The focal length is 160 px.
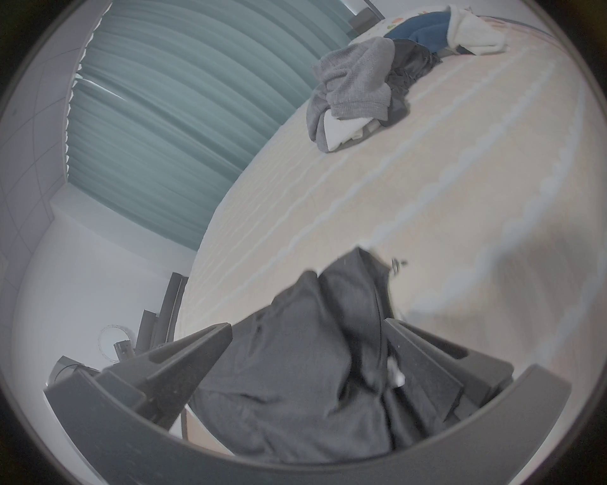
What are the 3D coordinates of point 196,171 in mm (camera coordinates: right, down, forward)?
(-1105, -737, 1431)

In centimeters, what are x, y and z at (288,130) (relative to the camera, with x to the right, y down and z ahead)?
(-6.8, -53.3, 68.4)

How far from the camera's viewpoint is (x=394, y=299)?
115 mm

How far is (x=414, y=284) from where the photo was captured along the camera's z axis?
4.26 inches

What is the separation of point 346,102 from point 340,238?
192mm

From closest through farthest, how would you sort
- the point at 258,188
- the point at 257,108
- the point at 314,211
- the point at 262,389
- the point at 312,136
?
the point at 262,389 → the point at 314,211 → the point at 312,136 → the point at 258,188 → the point at 257,108

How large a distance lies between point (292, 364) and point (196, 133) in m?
1.781

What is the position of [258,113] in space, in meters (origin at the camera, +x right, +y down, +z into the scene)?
(-0.370, -1.080, 1.120)

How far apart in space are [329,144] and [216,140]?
59.18 inches

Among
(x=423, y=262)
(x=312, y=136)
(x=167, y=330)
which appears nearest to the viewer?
(x=423, y=262)

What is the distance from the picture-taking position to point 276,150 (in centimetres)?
64.4

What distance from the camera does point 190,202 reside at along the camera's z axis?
66.95 inches

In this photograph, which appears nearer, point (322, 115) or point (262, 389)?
point (262, 389)

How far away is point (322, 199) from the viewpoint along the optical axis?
0.783ft

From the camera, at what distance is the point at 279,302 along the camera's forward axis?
159 millimetres

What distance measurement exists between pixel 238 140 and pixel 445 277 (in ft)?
5.455

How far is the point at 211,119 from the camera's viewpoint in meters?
1.088

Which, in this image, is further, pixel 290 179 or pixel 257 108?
pixel 257 108

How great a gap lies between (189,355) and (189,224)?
243.8 cm

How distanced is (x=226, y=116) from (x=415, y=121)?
1532mm

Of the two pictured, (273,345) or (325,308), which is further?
(273,345)

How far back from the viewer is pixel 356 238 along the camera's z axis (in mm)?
166

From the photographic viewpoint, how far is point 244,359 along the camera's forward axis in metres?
0.190
